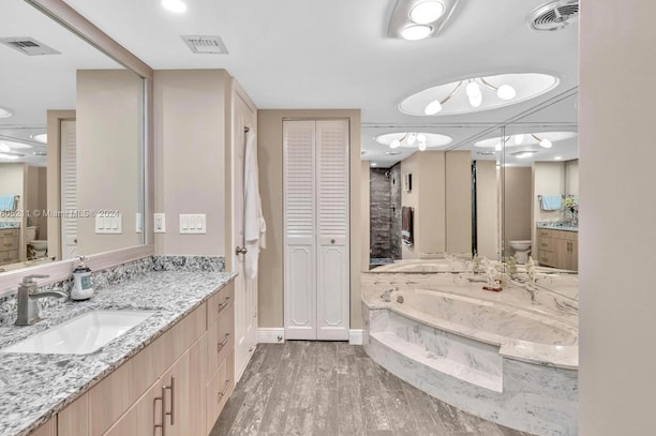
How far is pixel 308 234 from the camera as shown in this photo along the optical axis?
10.8ft

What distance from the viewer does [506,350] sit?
6.85 ft

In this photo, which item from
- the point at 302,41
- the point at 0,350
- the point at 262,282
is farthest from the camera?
the point at 262,282

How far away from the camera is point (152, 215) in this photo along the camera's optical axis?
2.31 meters

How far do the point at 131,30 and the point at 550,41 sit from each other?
2320mm

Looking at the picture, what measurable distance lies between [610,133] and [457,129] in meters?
3.24

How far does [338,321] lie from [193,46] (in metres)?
2.59

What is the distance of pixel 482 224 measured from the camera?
3.57 meters

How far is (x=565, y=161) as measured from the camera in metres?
2.58

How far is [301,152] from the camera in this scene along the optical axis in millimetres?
3264

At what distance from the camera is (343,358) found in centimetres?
296

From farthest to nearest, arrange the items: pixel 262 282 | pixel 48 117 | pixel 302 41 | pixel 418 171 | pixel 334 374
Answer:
1. pixel 418 171
2. pixel 262 282
3. pixel 334 374
4. pixel 302 41
5. pixel 48 117

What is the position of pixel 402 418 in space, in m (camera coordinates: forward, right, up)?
(2.15, 0.47, -1.27)

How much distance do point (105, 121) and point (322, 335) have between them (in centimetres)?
251

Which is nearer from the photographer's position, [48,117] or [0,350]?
[0,350]

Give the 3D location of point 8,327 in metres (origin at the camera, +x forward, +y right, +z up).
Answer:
(1.27, -1.22, -0.42)

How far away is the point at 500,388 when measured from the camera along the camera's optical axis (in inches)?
83.1

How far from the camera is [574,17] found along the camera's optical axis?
1.65 metres

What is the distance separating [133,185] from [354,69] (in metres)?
1.65

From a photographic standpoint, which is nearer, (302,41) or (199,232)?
(302,41)

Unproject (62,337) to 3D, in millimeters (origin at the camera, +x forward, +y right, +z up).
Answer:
(1344, -1066, -482)

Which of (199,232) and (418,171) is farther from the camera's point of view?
(418,171)

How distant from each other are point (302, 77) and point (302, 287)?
192cm
